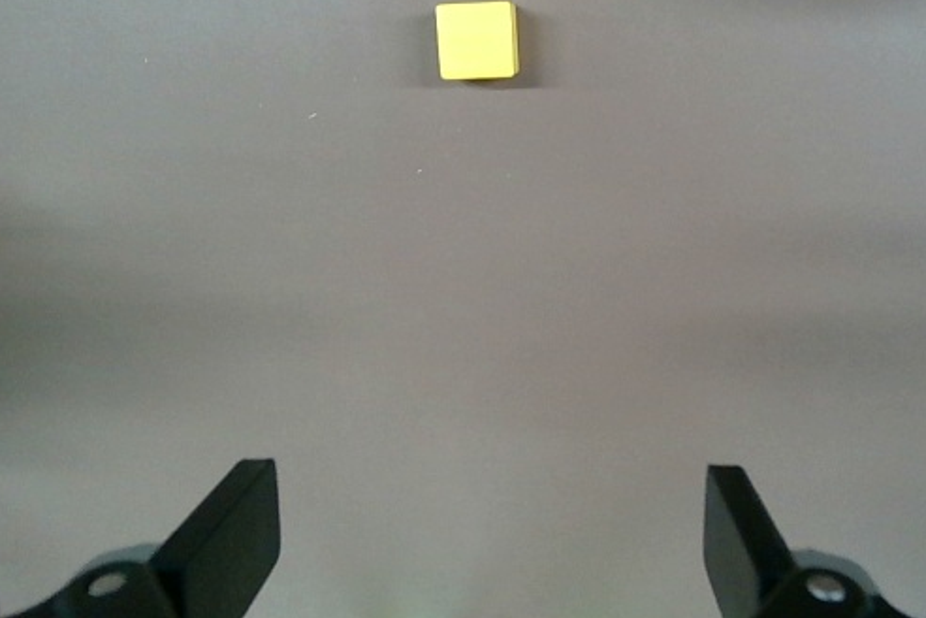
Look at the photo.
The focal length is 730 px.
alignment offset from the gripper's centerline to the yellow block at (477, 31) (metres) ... left by 0.032 and up by 0.145
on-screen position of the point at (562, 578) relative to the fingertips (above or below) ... below
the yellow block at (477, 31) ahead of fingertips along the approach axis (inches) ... 13.2
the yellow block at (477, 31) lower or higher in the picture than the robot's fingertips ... higher
